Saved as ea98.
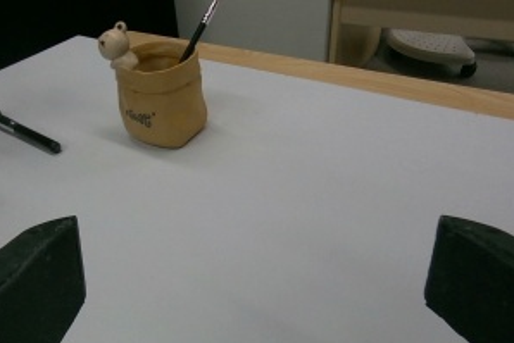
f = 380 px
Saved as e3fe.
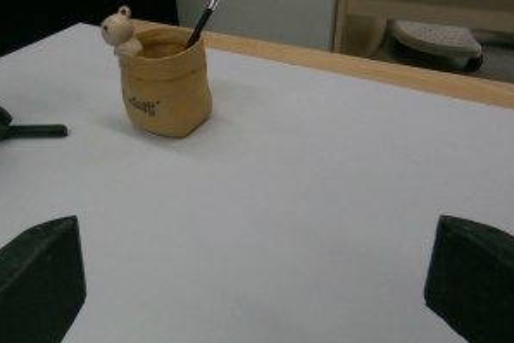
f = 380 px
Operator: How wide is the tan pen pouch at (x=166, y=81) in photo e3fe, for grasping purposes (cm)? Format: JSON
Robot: {"result_cm": 8}
